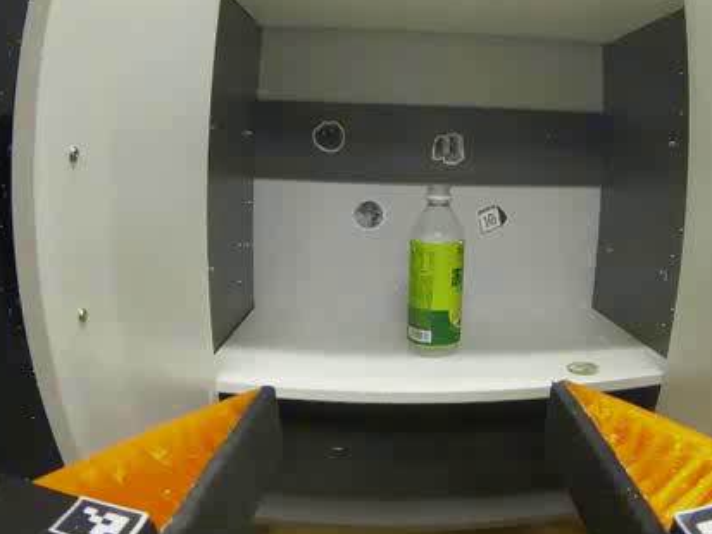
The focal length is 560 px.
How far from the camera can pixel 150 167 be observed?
36.4 centimetres

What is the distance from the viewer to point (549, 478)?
0.636 metres

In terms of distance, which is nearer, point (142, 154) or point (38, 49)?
point (38, 49)

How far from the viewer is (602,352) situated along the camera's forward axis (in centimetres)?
59.2

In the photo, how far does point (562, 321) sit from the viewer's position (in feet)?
2.351

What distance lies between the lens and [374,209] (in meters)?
0.729

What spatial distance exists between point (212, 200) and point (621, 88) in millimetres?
515

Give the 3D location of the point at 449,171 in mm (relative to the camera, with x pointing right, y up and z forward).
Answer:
(120, 140, 709)

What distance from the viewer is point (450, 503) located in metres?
0.594

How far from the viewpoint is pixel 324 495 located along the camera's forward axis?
0.612 metres

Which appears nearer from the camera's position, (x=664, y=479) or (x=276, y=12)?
(x=664, y=479)

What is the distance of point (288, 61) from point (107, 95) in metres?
0.438

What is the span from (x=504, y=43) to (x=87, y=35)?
564 mm

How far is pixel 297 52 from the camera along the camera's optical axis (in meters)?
0.674

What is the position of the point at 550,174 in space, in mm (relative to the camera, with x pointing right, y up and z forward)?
(259, 135, 704)

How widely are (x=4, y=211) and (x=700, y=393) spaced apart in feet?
3.586

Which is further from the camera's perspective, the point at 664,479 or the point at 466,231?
the point at 466,231

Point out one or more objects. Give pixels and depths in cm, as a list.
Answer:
- bottle (435,273): 58.4 cm
- cabinet (438,92): 68.0 cm
